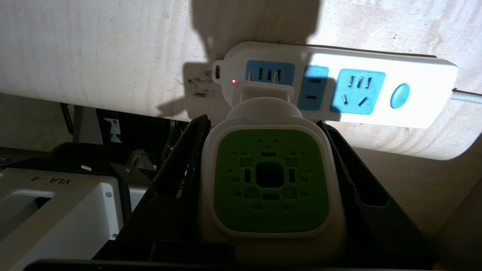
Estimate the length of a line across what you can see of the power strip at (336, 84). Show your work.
Actual size ≈ 22.2 cm
Endpoints: (212, 74), (450, 95)
Apparent size = √((450 − 212)² + (95 − 74)²) = 239 px
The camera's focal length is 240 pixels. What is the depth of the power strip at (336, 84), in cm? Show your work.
Distance = focal length × actual size / apparent size = 240 × 22.2 / 239 = 22.3 cm
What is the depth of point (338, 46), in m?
0.222
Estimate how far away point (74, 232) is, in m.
0.342
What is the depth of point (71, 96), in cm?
25.4
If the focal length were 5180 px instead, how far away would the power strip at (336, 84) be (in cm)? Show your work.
Distance = focal length × actual size / apparent size = 5180 × 22.2 / 239 = 481.2 cm
